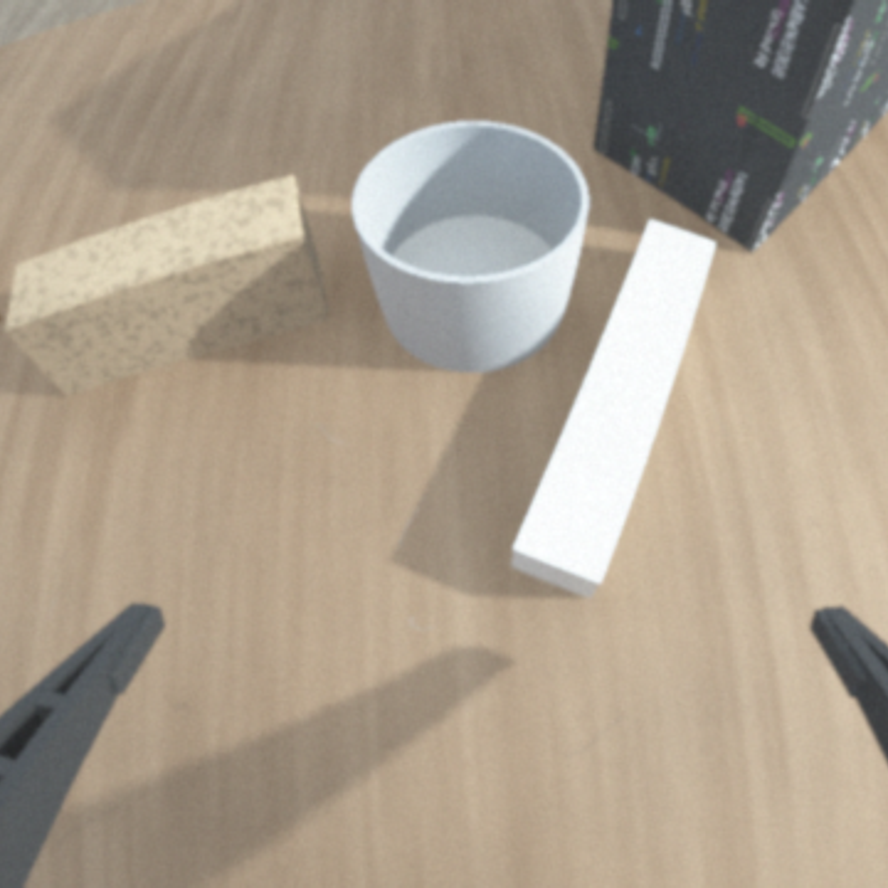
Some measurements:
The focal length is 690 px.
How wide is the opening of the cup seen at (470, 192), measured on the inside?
46 mm
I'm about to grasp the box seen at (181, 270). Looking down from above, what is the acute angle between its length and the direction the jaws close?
16 degrees
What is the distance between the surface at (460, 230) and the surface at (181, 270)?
70 mm
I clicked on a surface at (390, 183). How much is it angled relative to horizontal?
88 degrees
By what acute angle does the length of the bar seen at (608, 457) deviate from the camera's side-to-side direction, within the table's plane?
65 degrees
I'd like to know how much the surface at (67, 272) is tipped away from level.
0 degrees
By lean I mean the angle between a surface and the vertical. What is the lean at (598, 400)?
90 degrees
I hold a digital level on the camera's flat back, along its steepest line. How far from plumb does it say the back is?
64 degrees
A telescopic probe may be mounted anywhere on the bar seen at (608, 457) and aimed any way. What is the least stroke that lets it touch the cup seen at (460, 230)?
11 mm
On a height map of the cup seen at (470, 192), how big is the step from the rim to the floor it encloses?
29 mm
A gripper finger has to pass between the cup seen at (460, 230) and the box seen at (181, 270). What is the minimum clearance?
12 mm
